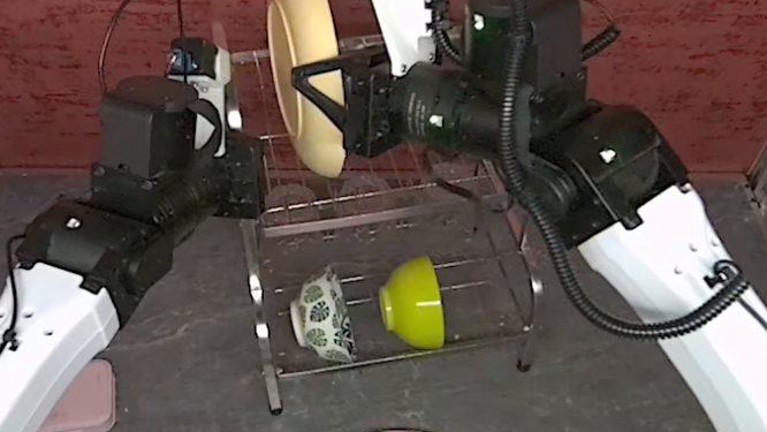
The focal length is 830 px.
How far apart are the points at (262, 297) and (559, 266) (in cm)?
47.6
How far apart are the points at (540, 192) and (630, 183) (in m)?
0.053
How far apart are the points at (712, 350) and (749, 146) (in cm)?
86.3
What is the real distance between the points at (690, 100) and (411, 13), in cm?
73.3
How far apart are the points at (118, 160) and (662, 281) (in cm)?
35.9
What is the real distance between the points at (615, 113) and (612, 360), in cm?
58.6
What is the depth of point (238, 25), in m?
1.065
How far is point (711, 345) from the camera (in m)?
0.485
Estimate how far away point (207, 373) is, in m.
1.026
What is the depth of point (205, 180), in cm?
65.6
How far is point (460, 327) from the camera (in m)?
1.078
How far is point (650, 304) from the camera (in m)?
0.506
